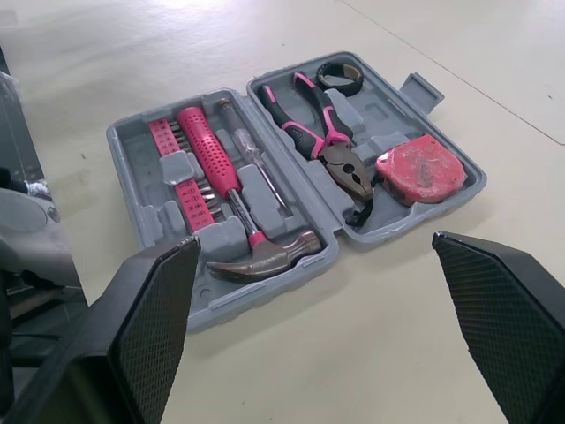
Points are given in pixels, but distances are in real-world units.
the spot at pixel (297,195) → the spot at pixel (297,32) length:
27 centimeters
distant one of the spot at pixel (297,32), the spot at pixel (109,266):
the spot at pixel (297,32)
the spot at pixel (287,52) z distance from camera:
40 centimeters
